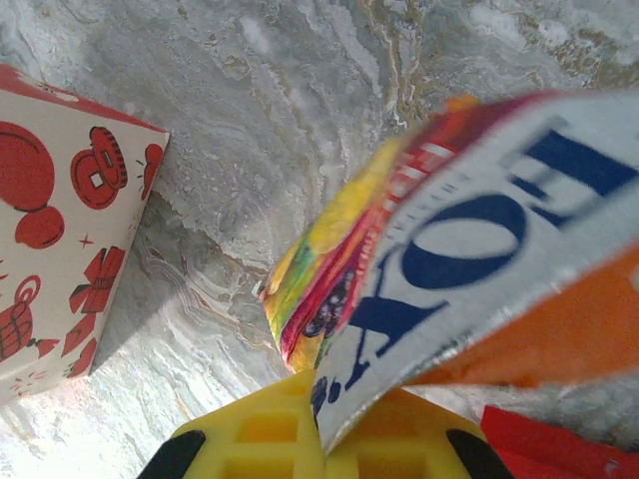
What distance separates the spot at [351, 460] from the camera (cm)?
5.6 cm.
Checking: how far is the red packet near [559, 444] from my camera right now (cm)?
20.6 cm.
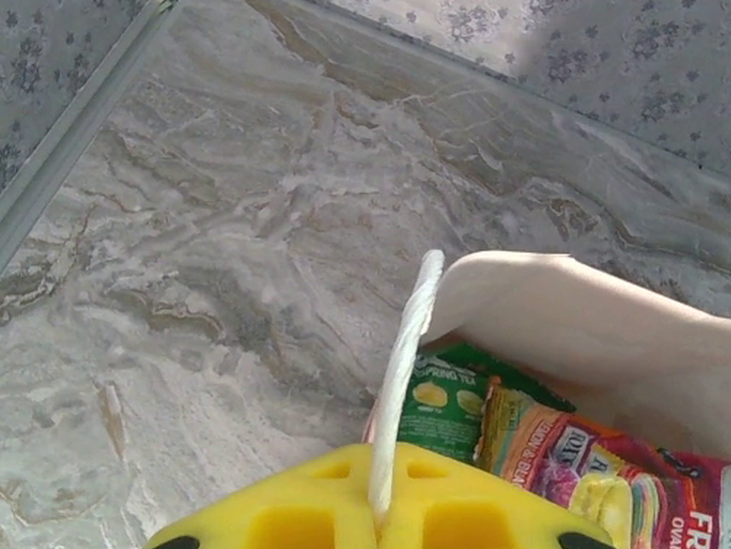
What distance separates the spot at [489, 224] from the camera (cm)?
53.1 cm.
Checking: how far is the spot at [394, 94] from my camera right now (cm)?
57.2 cm.
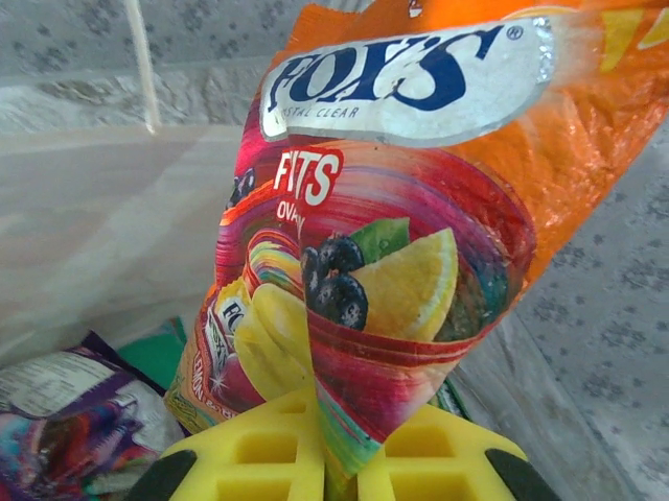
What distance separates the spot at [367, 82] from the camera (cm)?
8.8 cm.
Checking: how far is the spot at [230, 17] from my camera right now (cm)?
56.3 cm.
